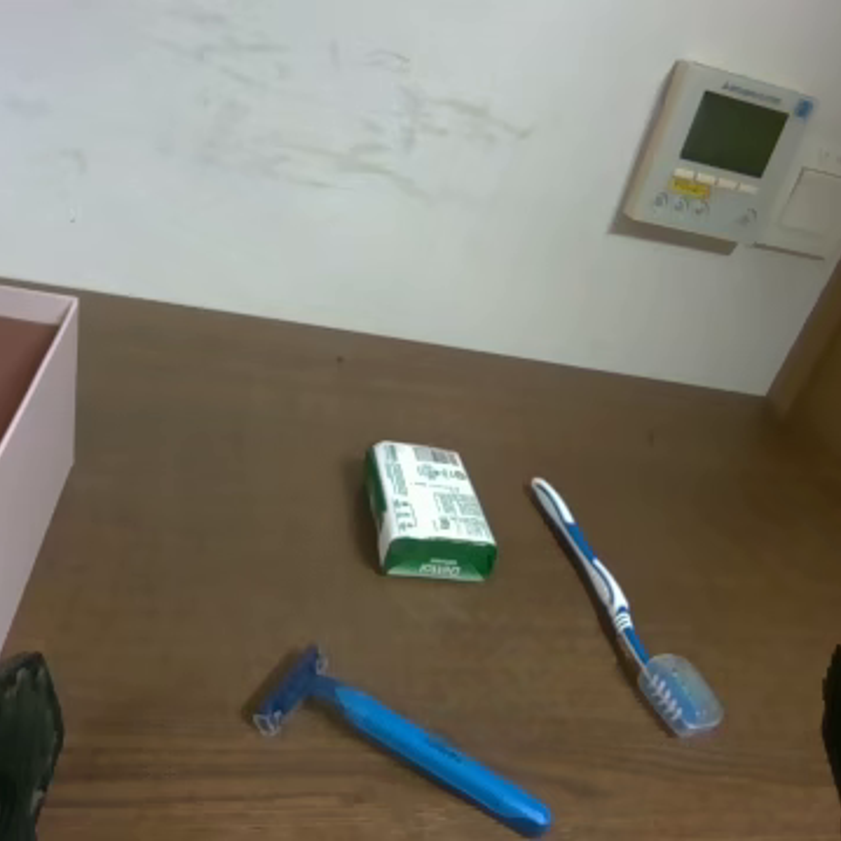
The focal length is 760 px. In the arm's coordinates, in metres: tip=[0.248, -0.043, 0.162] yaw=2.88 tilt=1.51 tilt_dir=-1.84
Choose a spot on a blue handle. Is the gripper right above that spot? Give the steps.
Blue handle: at (425, 750)
Where the gripper would land: below the image
Offset right in the image ≈ 0.040 m
Offset up in the image ≈ 0.125 m
Image right, in the arm's axes = (cos(yaw), sin(yaw)) = (cos(2.88), sin(2.88)) = (-0.966, 0.259)
Image up, in the arm's axes = (-sin(yaw), cos(yaw)) = (-0.259, -0.966)
Move = offset right · image right + offset up · image up = 0.040 · (-0.966, 0.259) + 0.125 · (-0.259, -0.966) = (-0.071, -0.110) m
New position = tip + move = (0.248, -0.043) + (-0.071, -0.110) = (0.177, -0.153) m
Distance to move = √((-0.071)² + (-0.110)²) = 0.131 m
Lined up (within 0.02 m)? 0.131 ≥ 0.02, so no
